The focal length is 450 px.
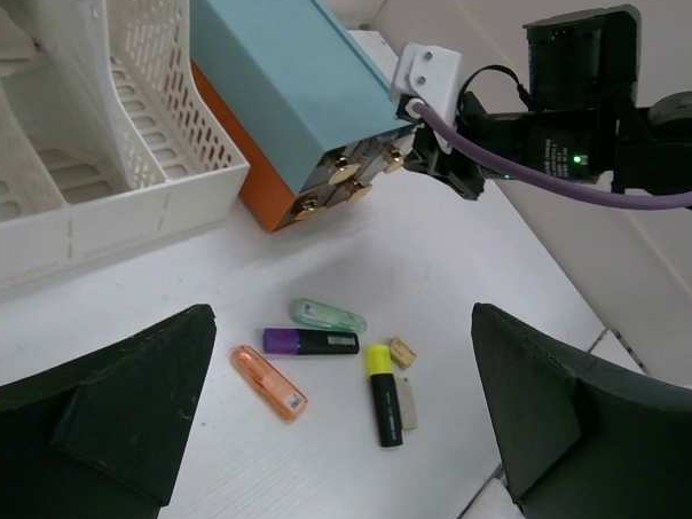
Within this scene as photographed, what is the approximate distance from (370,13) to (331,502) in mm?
841

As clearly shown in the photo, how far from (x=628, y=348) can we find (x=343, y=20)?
77.6 cm

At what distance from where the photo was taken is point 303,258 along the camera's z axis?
520mm

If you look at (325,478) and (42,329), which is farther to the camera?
(325,478)

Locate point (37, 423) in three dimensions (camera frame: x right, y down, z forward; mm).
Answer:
(-47, 25, 69)

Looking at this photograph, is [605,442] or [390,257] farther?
[390,257]

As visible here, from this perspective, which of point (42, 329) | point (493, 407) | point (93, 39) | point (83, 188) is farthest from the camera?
point (83, 188)

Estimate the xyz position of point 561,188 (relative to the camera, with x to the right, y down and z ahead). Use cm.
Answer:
(14.0, -4.6, 28.7)

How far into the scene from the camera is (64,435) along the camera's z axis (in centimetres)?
7.5

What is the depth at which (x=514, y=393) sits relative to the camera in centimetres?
10.6

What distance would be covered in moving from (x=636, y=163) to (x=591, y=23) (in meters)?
0.097

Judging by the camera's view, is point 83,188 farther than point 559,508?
Yes

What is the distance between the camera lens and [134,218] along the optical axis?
39.0 centimetres

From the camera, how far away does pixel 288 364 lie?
0.446 m

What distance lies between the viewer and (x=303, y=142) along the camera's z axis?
417 millimetres

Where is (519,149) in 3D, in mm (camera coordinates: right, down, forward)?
(138, -87, 353)

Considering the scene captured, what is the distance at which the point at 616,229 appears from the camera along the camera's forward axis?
2.297 ft

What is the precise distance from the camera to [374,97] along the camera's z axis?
488 mm

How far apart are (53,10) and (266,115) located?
197 mm

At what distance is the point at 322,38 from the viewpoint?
498 mm

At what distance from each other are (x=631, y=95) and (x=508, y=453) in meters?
0.292

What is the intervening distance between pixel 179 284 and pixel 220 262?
0.050 m

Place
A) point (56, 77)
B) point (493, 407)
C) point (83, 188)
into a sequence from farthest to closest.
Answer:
point (83, 188) > point (56, 77) > point (493, 407)
